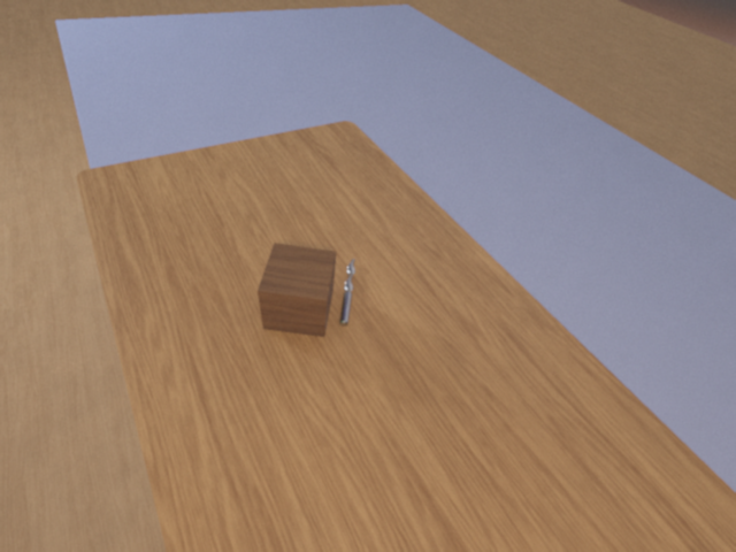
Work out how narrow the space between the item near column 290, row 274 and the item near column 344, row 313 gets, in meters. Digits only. 0.01
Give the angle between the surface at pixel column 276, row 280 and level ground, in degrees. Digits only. 0
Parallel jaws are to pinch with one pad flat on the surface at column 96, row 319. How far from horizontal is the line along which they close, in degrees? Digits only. 90
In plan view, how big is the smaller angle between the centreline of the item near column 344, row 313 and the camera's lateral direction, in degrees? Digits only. 85
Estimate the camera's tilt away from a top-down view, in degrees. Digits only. 42
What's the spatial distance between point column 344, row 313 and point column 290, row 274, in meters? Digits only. 0.06
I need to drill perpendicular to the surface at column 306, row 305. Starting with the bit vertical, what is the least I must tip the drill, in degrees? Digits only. 90
